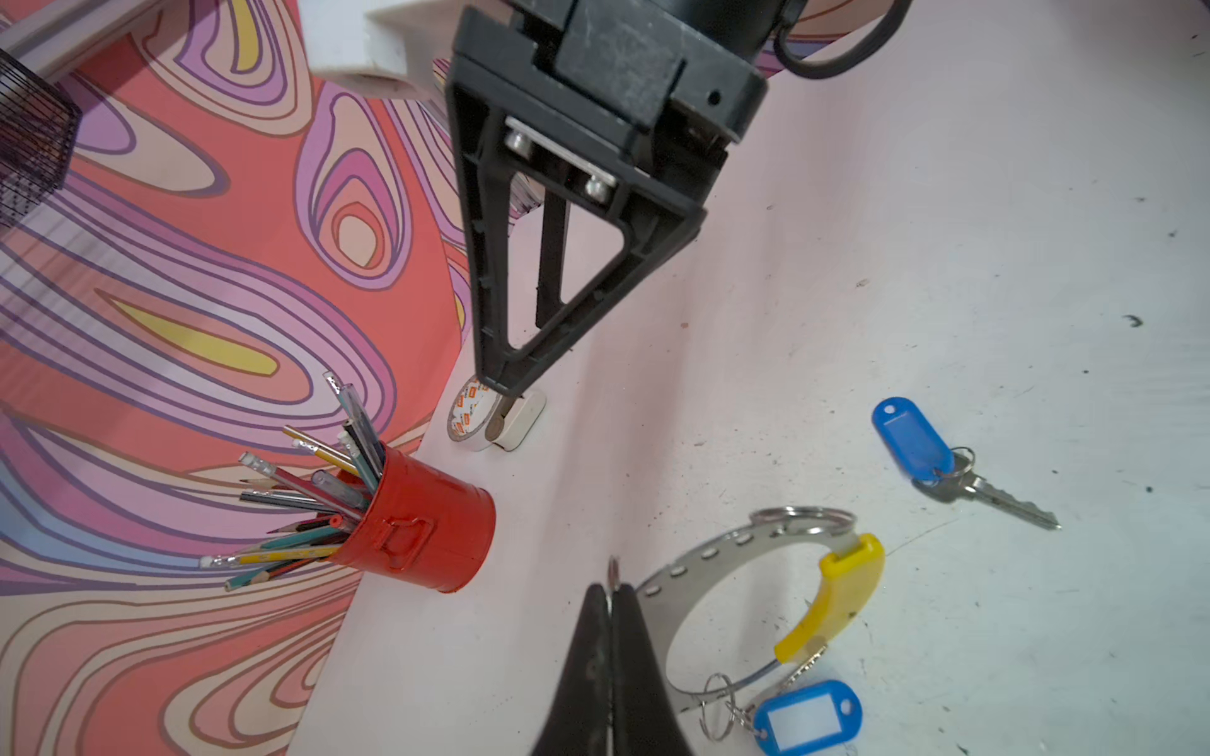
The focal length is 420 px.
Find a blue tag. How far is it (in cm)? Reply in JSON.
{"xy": [808, 720], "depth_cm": 19.2}
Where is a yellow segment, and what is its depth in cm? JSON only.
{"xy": [203, 344], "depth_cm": 44.8}
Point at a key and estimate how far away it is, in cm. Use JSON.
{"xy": [972, 484], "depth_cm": 20.4}
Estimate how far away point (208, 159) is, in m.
0.470
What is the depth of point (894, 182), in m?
0.316
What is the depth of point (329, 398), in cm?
52.8
